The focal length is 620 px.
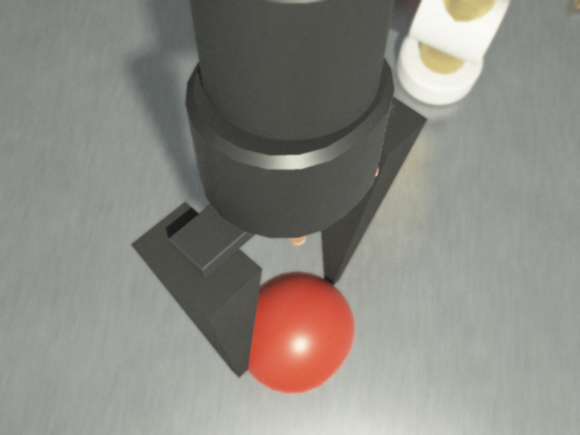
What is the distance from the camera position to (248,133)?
6.06 inches

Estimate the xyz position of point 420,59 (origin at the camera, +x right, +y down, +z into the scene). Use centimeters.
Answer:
(14.2, -17.1, 66.7)

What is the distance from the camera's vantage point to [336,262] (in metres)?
0.292

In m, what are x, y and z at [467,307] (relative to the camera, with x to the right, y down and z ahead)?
(0.179, 0.091, 0.621)

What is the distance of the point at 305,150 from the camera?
151mm

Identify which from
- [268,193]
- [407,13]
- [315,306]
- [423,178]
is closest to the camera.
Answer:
[268,193]

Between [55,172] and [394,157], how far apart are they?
528mm

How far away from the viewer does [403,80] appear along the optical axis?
68.5cm

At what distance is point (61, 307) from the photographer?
61.5cm

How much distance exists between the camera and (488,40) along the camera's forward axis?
0.580 metres

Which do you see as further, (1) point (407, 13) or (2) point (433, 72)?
(1) point (407, 13)

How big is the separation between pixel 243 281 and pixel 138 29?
608 mm

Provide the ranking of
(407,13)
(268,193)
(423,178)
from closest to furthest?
1. (268,193)
2. (423,178)
3. (407,13)

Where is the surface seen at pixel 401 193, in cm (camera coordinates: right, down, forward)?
(11.9, -2.5, 65.8)

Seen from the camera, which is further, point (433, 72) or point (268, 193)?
point (433, 72)

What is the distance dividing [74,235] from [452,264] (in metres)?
0.391

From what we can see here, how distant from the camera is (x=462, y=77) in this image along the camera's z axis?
2.174ft

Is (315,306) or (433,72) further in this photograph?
(433,72)

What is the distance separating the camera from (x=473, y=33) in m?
0.582

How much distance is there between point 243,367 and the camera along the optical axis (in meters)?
0.279

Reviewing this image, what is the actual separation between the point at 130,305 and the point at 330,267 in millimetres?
369

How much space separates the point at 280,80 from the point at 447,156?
56.8 cm

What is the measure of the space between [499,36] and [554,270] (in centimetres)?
28.0
